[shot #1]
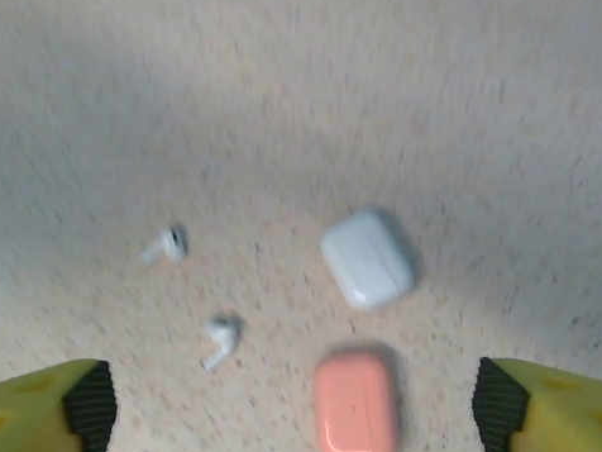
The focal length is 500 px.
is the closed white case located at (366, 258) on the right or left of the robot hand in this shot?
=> Right.
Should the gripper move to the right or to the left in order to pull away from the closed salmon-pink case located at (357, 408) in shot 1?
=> Left.
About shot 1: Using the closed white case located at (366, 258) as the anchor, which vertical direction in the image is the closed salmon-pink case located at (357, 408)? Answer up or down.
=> Down.
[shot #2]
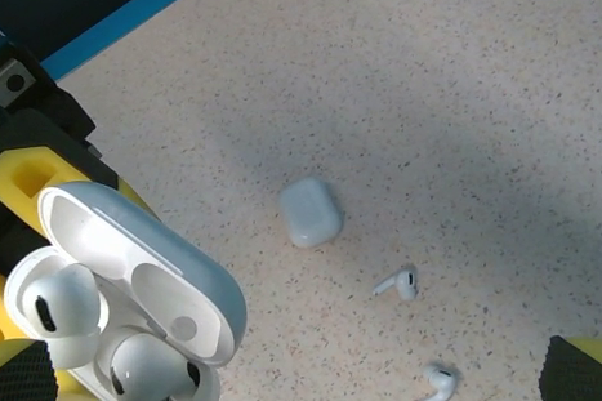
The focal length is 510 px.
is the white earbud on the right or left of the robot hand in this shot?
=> Right.
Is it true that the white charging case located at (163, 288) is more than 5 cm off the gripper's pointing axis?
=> No.
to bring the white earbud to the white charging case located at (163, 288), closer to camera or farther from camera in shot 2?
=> Closer.
